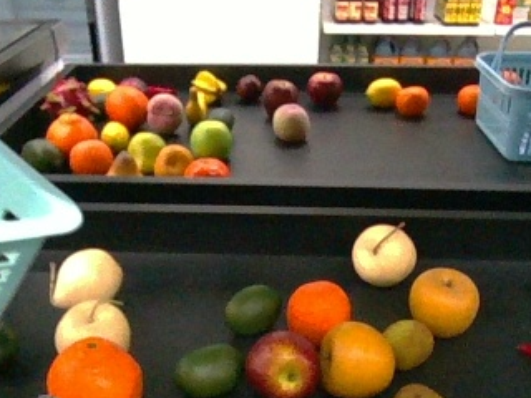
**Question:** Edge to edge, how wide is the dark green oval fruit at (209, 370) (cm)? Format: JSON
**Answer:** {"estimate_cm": 5.4}

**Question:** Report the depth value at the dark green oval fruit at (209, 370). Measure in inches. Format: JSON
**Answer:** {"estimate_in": 27.9}

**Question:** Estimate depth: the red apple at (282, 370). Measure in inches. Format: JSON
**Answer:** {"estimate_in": 27.1}

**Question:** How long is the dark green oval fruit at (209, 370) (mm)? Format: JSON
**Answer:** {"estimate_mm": 76}

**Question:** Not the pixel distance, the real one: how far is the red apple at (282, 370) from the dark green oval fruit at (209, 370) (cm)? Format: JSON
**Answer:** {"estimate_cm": 8.1}

